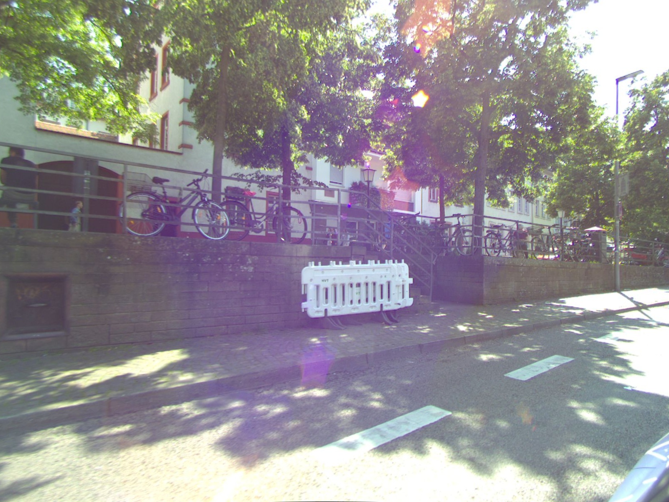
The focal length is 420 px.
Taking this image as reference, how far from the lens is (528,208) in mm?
43308

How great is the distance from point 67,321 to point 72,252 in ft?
2.76

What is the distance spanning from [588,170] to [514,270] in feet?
70.4

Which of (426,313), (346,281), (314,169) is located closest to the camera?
(346,281)

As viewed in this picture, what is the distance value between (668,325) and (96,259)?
1009 centimetres

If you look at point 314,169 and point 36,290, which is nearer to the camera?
point 36,290

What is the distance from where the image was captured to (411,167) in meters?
17.4

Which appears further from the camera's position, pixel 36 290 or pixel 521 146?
pixel 521 146

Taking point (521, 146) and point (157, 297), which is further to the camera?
point (521, 146)

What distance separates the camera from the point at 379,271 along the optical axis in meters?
7.61

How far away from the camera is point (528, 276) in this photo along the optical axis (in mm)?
11366

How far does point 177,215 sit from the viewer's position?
660 cm

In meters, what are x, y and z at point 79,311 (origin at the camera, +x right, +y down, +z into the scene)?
(-3.29, 0.75, 5.31)

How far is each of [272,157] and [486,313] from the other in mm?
8865

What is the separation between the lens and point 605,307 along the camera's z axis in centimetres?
986

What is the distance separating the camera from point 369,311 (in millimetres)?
8111

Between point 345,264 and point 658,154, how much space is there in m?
20.0

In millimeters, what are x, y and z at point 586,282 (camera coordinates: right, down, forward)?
(7939, 934, 13223)

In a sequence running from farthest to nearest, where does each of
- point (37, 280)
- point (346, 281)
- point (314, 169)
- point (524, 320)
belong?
1. point (314, 169)
2. point (524, 320)
3. point (346, 281)
4. point (37, 280)

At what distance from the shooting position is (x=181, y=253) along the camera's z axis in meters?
6.08

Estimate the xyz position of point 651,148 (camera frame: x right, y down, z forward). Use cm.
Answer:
(1677, -522, 2227)

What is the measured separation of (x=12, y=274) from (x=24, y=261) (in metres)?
0.18

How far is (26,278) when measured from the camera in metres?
5.09
